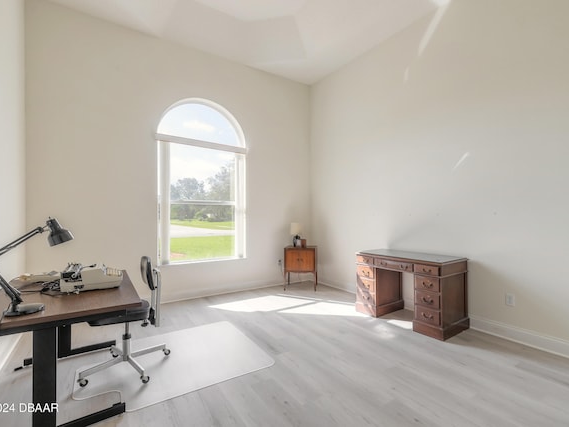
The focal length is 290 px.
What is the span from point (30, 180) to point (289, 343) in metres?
3.20

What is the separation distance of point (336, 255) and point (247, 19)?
3628 millimetres

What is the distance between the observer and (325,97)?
494 centimetres

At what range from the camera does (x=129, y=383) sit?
2110mm

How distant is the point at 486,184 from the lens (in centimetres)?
282

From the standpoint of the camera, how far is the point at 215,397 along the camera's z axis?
6.34 ft

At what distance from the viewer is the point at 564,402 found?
1.75 meters

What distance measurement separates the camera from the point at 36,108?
129 inches

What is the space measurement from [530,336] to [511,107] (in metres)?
2.13

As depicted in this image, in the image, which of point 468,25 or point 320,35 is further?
point 320,35

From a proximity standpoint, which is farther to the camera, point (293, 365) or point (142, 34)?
point (142, 34)

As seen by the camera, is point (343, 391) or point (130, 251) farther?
point (130, 251)

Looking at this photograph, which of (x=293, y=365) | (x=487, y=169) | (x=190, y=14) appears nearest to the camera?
(x=293, y=365)

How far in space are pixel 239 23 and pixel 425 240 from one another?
3.71 meters

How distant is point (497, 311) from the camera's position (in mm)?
2758

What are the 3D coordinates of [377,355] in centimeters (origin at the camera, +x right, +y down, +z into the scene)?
(79, 120, 243)

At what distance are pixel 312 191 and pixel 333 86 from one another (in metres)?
1.79

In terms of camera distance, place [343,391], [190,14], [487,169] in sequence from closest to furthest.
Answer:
[343,391], [487,169], [190,14]

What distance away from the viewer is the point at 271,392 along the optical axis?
77.6 inches

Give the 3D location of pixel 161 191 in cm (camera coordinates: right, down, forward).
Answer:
(-164, -30, 399)

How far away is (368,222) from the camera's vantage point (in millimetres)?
4130

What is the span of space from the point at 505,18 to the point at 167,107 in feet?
12.9

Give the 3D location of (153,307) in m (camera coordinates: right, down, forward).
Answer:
(-0.97, 0.70, 2.21)
